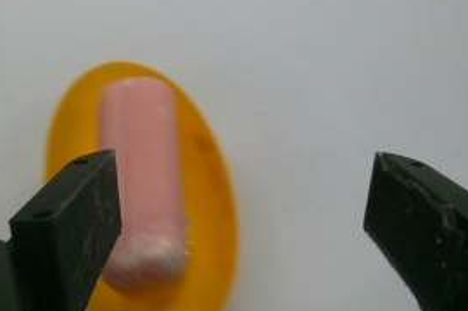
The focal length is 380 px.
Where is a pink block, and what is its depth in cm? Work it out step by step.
Location: (139, 128)
Edge pixels: (139, 78), (145, 282)
Apparent span = sqrt((145 - 139)**2 + (282 - 78)**2) = 204 px
Physical span ~ 8.0 cm
Depth = focal length * physical span / apparent span = 380 * 8.0 / 204 = 14.9 cm
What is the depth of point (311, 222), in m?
0.209
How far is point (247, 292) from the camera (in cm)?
18.8
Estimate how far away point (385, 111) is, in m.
0.249
